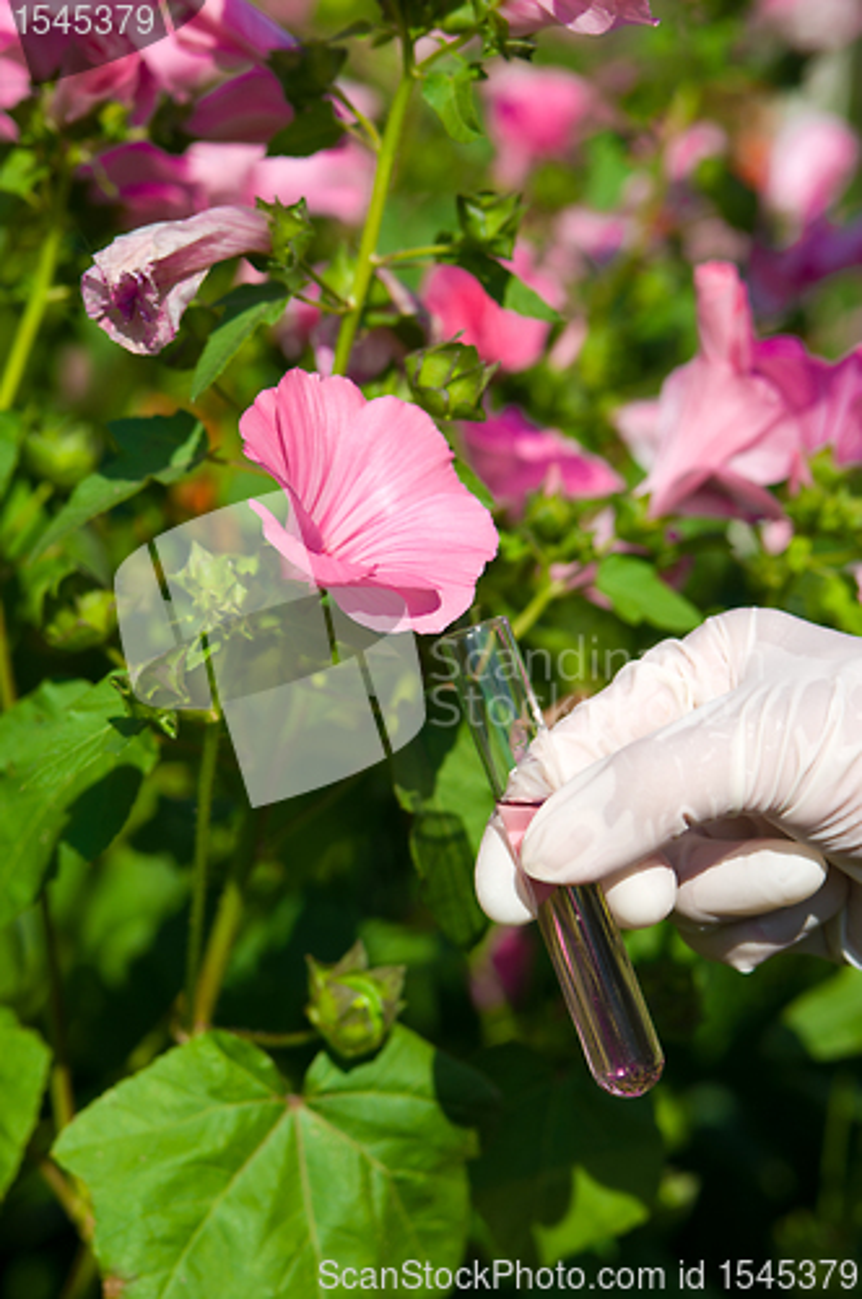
Prompt: how wide the test tube seen at [564, 905] is (centimeters)? Answer in JSON.
Response: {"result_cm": 1.4}

Prompt: Along its longest axis, how long is the test tube seen at [564, 905] (centimeters)? Answer in JSON.
Response: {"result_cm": 10.3}

